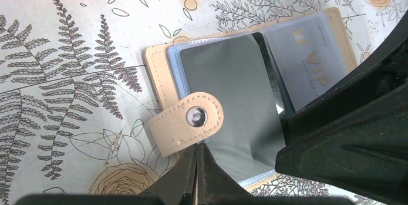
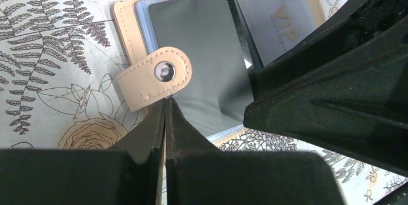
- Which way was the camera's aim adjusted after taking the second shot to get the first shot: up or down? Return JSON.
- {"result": "up"}
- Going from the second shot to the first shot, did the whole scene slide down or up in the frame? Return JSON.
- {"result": "down"}
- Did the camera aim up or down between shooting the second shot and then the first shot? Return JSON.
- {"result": "up"}
